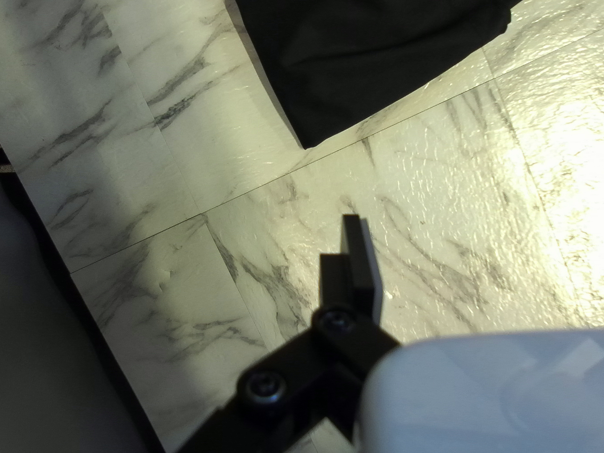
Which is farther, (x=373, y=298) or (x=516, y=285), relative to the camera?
(x=516, y=285)

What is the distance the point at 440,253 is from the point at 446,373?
39.2 cm

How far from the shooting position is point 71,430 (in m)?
0.43

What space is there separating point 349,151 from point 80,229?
11.10 inches

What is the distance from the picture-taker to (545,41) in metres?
0.42

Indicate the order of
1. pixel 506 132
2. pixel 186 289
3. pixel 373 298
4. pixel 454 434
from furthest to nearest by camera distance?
pixel 186 289 → pixel 506 132 → pixel 373 298 → pixel 454 434

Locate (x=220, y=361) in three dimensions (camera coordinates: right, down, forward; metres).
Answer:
(-0.085, 0.141, 0.478)

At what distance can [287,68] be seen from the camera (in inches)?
16.20

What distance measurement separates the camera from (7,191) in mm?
478

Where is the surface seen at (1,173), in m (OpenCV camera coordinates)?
(-0.308, -0.054, 0.475)

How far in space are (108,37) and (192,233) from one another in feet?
0.66

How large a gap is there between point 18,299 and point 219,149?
0.24 m

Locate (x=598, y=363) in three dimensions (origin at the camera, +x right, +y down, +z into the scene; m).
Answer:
(0.049, 0.023, 0.075)

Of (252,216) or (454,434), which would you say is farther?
(252,216)

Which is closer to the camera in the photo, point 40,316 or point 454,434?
point 454,434

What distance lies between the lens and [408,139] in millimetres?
438

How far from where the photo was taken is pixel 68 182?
18.31 inches

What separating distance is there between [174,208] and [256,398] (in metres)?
0.39

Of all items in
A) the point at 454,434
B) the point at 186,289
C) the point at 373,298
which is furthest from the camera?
the point at 186,289

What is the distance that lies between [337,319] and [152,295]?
0.41 metres

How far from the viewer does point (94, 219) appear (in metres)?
0.47

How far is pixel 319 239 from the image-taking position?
0.46 m

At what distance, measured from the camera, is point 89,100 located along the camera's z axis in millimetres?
453
